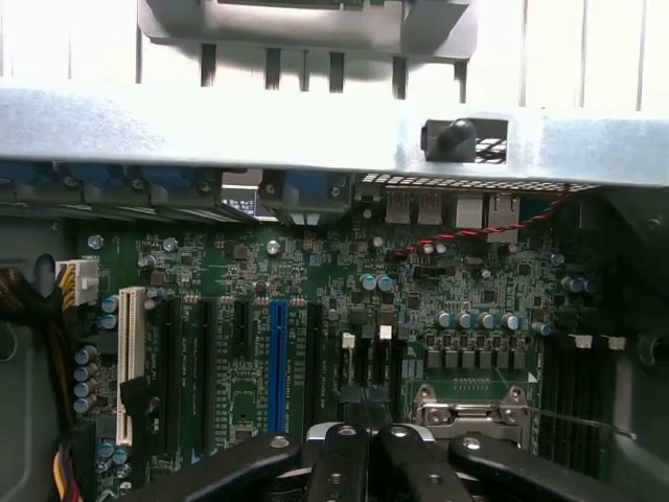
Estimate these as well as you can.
If I'm looking through this camera, how far away is the processor socket at (471, 404)?
0.246 m
Which of the two, pixel (653, 191) or pixel (134, 377), is further from the camera?
pixel (134, 377)
For the log: distance between pixel (273, 320) and pixel (533, 259)?
0.160 m
Tell me the distance between pixel (660, 366) and the processor socket at (471, 404).
0.105 m
Need to know how much deeper pixel (273, 320) is than pixel (264, 456).
0.145 m
How far off is pixel (533, 259) from whoever took this picture?
0.249 m
what depth is pixel (116, 276) at
0.235 m
What's the range from the camera to pixel (660, 366)?
0.229 m
